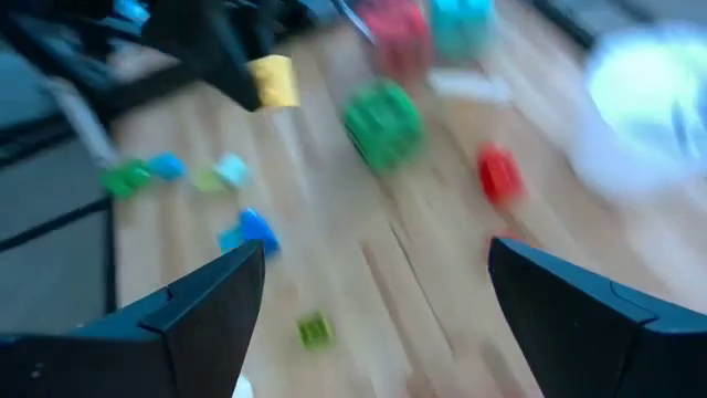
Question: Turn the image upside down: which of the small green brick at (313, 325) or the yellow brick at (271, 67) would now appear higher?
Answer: the small green brick

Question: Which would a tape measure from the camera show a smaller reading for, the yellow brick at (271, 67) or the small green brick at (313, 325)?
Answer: the yellow brick

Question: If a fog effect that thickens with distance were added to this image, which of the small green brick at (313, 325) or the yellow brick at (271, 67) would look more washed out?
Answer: the small green brick

